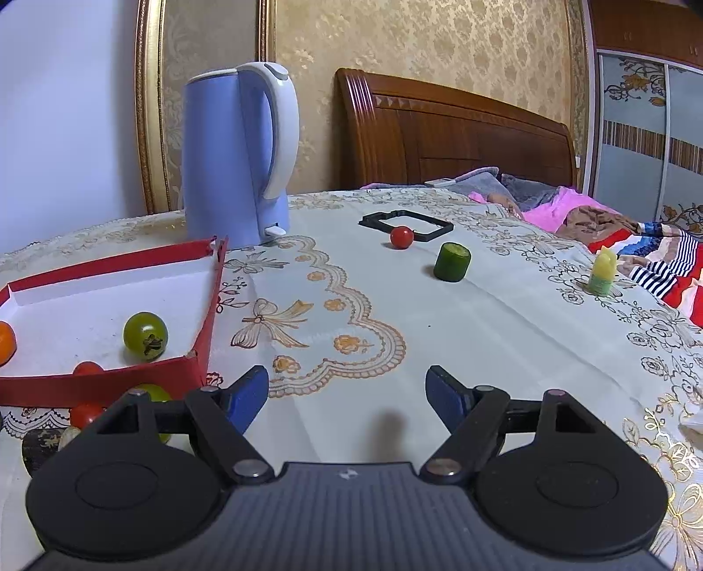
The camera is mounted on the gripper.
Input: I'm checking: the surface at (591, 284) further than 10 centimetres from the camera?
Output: yes
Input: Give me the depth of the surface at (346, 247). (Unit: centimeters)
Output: 39 centimetres or so.
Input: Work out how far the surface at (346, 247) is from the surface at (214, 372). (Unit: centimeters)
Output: Roughly 23 centimetres.
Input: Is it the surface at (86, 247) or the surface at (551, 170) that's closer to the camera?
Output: the surface at (86, 247)
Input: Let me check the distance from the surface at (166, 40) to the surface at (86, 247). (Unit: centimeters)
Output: Approximately 64 centimetres.
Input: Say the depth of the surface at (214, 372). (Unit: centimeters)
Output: About 20 centimetres.
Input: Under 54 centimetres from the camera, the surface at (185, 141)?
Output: yes
